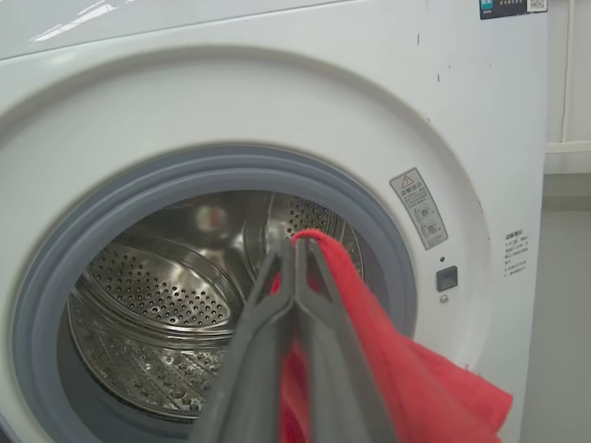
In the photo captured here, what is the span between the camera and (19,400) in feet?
0.894

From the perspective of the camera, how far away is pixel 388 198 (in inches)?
11.95

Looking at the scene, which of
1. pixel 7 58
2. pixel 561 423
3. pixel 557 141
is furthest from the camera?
pixel 557 141

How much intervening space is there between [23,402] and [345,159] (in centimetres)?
31.3

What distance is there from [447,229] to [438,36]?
16.4 centimetres

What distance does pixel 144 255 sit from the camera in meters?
0.645

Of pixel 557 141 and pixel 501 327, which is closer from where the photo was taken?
pixel 501 327

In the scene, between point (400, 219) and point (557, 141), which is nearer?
point (400, 219)

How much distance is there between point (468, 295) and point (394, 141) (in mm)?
184

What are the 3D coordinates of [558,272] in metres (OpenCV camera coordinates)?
(0.787, 0.153, 1.045)

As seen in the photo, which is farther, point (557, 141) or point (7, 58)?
point (557, 141)

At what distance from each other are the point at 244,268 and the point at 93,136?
49.9 cm

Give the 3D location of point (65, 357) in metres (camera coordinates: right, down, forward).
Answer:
(-0.189, 0.112, 0.292)

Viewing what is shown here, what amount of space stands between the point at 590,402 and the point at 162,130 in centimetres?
90.3

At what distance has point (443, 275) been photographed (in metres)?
0.347

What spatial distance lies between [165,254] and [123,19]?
0.500 m

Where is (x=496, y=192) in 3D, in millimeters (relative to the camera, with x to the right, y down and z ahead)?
(175, -25, 309)

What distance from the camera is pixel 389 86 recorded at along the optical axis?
0.252m

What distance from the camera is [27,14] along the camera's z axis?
18.8cm

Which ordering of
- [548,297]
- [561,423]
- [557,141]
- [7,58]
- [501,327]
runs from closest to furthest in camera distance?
1. [7,58]
2. [501,327]
3. [561,423]
4. [548,297]
5. [557,141]

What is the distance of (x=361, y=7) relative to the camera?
0.762 feet

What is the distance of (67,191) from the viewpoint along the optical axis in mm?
236

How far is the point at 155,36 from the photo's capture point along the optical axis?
207 mm
